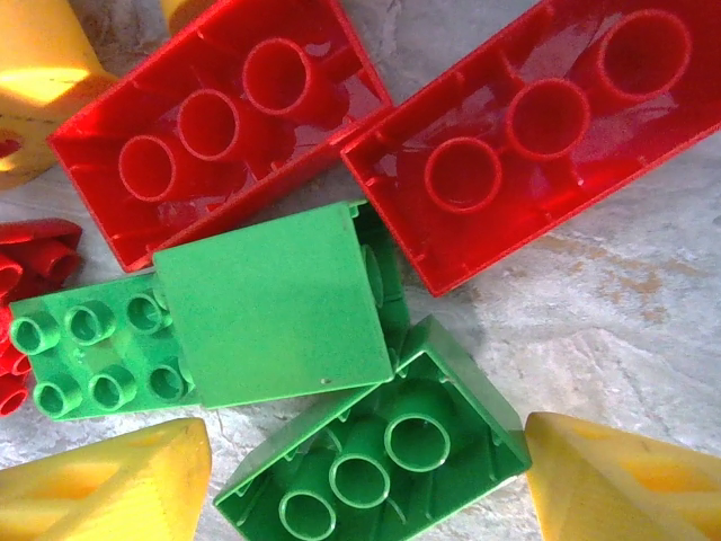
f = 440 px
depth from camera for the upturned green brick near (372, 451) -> The upturned green brick near (372, 451) sits about 0.090m away.
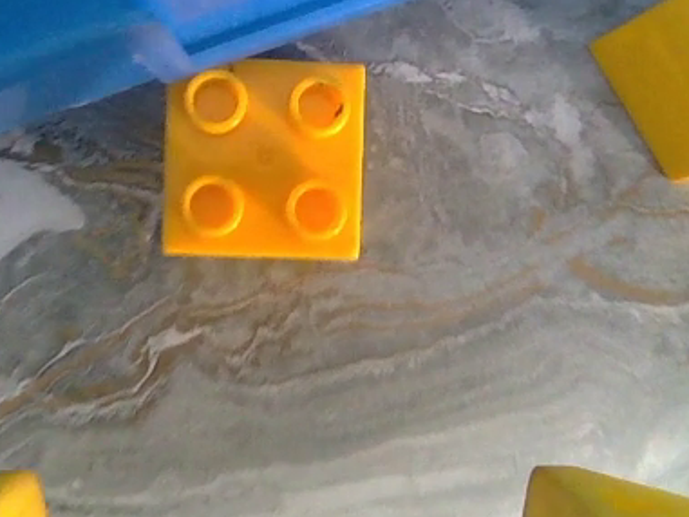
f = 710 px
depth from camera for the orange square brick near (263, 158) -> The orange square brick near (263, 158) sits about 0.110m away.
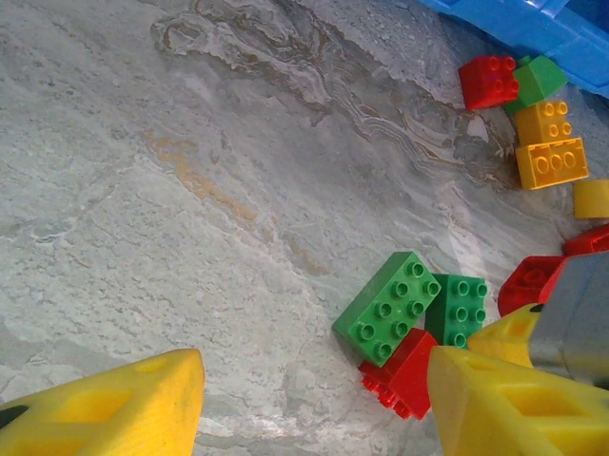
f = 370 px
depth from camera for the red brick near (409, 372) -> The red brick near (409, 372) sits about 0.203m away.
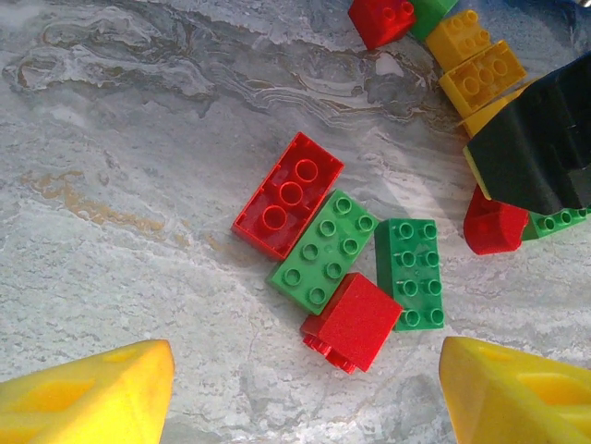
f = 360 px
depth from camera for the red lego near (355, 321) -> The red lego near (355, 321) sits about 0.180m away.
